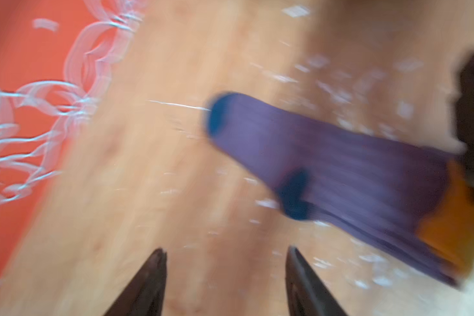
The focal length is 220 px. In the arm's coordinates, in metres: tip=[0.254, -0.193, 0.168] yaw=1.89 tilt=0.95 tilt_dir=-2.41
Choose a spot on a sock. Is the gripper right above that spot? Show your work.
Sock: pixel (364, 183)
Going straight down, the gripper lands at: (295, 240)
Gap right in the picture ≈ 0.070 m
Gap up in the picture ≈ 0.047 m
Picture right, in the arm's axes = (cos(yaw), sin(yaw)) = (cos(1.89), sin(1.89)) = (-0.314, 0.949)
Picture up, in the arm's axes = (-sin(yaw), cos(yaw)) = (-0.949, -0.314)
Move = gap right · picture right + gap up · picture up = 0.070 · (-0.314, 0.949) + 0.047 · (-0.949, -0.314) = (-0.067, 0.052) m
New position = tip + move = (0.254, -0.193) + (-0.067, 0.052) = (0.187, -0.141) m
Length of the move = √((-0.067)² + 0.052²) = 0.085 m
Lined up (within 0.02 m)? 0.085 ≥ 0.02, so no
